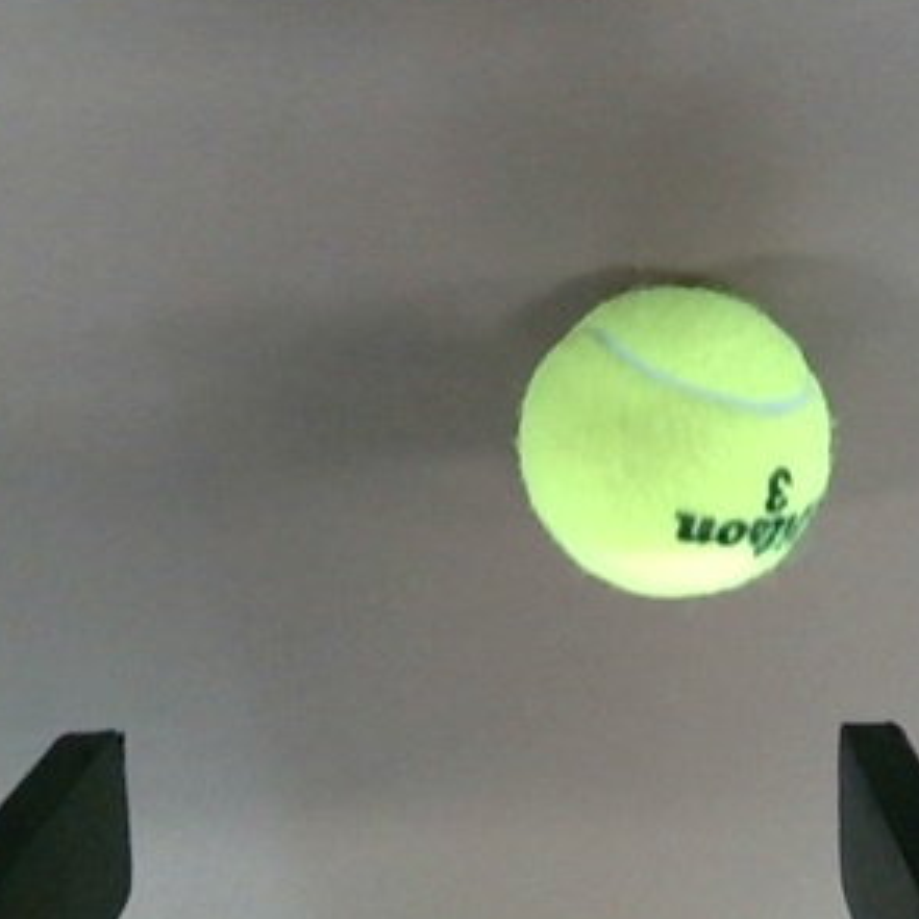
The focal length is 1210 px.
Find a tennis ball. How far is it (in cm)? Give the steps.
Position in the image: (676, 429)
Opposite edges: (568, 335), (786, 554)
Span in pixels = sqrt((786 - 568)^2 + (554 - 335)^2) = 309 px
Actual span ≈ 6.5 cm
Depth = focal length * actual span / span in pixels = 1210 * 6.5 / 309 = 25.5 cm
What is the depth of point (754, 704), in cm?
33.5
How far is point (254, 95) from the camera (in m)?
0.28
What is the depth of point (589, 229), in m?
0.28
